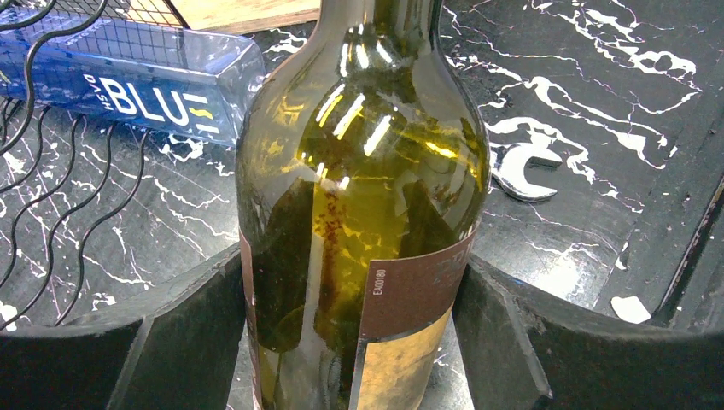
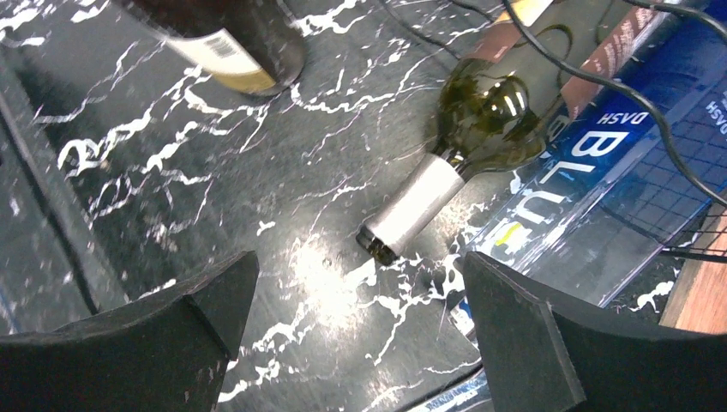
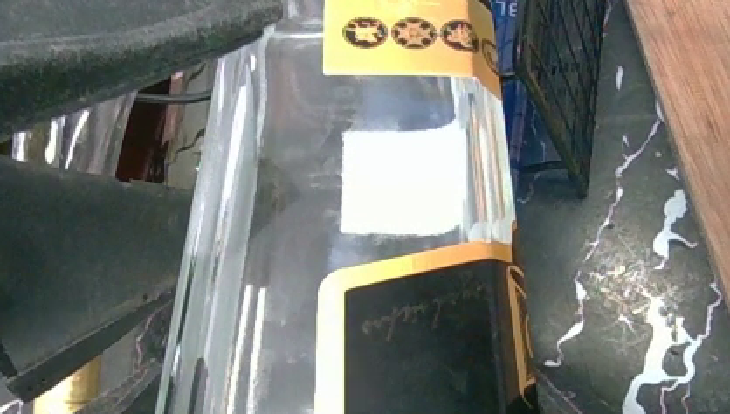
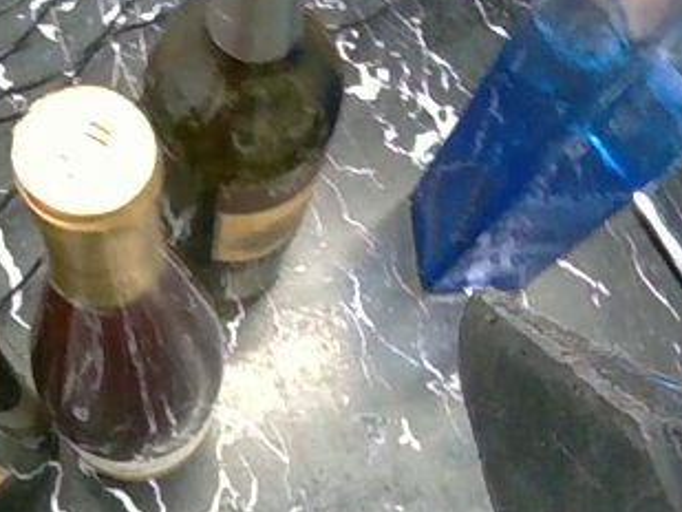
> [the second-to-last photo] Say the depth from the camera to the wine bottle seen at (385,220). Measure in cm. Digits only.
13.6
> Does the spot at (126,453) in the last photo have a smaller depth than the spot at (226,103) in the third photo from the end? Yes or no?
No
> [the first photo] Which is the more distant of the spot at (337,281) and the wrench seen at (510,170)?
wrench seen at (510,170)
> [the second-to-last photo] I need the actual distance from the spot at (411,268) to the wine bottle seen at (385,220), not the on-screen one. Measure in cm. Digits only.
1.0
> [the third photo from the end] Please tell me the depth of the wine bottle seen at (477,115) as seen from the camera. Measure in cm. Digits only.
20.6
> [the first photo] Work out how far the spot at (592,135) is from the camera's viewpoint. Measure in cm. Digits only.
27.1
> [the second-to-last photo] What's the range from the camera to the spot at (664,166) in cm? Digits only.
32.0
